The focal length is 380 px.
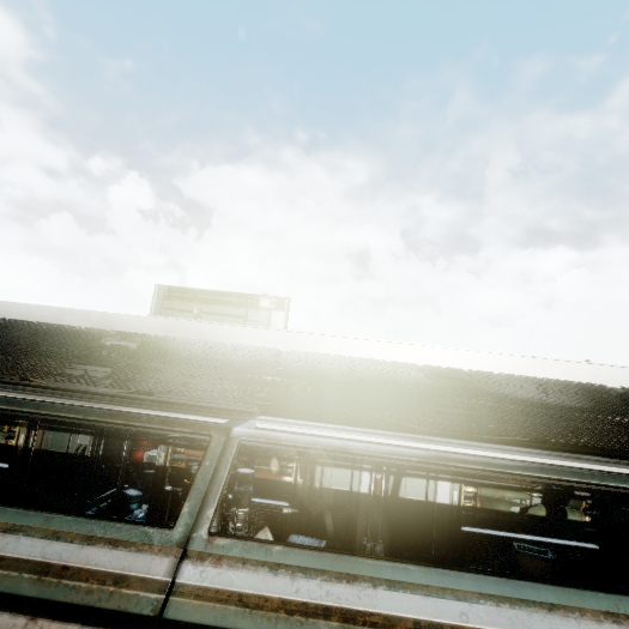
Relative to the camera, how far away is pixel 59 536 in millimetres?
2028

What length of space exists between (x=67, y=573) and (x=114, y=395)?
73.9 inches

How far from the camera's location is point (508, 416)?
11.7 feet

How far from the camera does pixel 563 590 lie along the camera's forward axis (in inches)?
73.4

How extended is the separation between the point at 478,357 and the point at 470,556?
6946 millimetres

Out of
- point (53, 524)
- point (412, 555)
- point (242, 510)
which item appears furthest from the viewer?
point (412, 555)

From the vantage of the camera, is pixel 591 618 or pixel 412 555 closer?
pixel 591 618

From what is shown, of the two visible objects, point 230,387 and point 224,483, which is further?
point 230,387

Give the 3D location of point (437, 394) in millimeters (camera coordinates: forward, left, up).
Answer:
(3796, -1237, -816)

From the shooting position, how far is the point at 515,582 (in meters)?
1.89

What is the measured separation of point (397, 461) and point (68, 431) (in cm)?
1039

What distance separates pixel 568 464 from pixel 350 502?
7400 millimetres

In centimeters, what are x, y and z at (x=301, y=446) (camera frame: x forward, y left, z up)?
(250, 8, -87)

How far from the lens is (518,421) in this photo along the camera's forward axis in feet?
11.6

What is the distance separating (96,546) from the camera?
1990mm

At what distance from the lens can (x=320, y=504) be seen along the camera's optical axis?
920cm

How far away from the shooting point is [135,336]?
459 centimetres

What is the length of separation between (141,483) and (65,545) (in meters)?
9.99

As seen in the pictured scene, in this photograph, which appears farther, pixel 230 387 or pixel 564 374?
pixel 564 374

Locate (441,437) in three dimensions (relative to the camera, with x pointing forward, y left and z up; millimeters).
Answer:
(3304, -1108, -1085)

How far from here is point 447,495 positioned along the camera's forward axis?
29.7ft

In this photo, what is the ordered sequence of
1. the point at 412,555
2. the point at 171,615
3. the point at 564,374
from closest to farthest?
the point at 171,615 < the point at 564,374 < the point at 412,555

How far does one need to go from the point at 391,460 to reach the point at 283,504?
789cm
